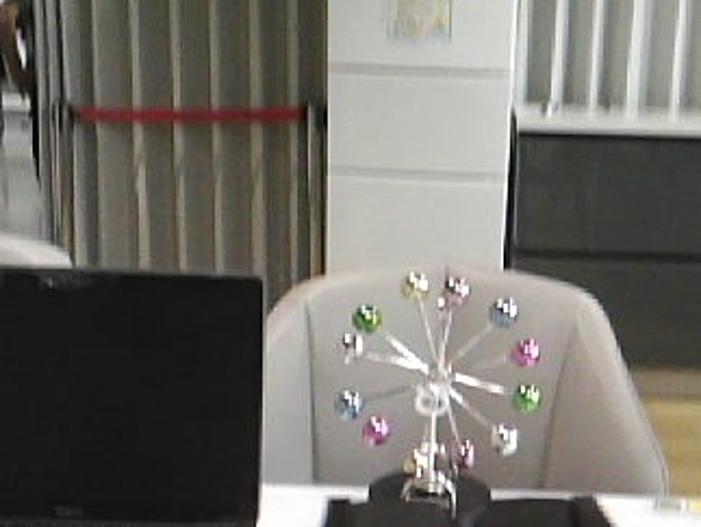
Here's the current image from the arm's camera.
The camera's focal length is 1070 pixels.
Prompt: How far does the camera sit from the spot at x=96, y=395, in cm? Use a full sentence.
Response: In this image, the depth of the spot at x=96, y=395 is roughly 88.3 centimeters.

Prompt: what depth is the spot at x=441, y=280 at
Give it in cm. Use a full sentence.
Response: In camera coordinates, the spot at x=441, y=280 has a depth of 118.1 centimeters.

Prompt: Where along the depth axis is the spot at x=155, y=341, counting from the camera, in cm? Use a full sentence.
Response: The camera sees the spot at x=155, y=341 at a depth of 87.5 centimeters.

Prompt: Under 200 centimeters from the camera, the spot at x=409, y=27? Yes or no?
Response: no

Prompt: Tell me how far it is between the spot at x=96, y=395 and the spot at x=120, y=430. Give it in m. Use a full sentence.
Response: Measured point to point, the spot at x=96, y=395 and the spot at x=120, y=430 are 0.034 meters apart.

